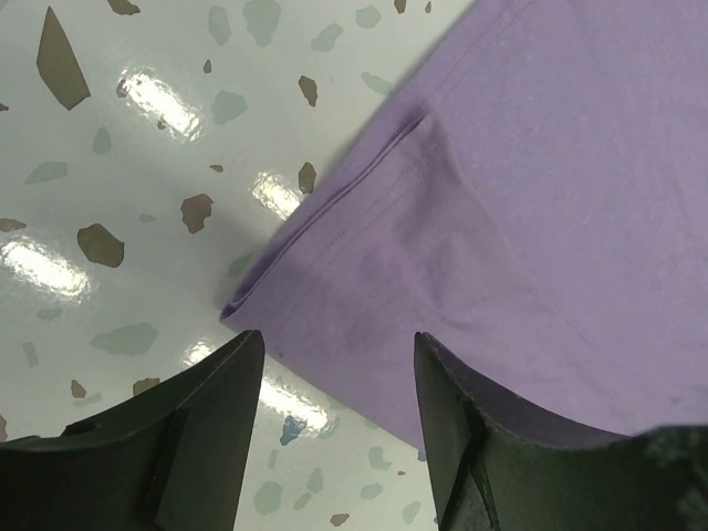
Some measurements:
> Is the fingertip distance to the lavender cloth at pixel column 514, row 215 shorter than 200 mm? Write 1 for yes and 0 for no.
1
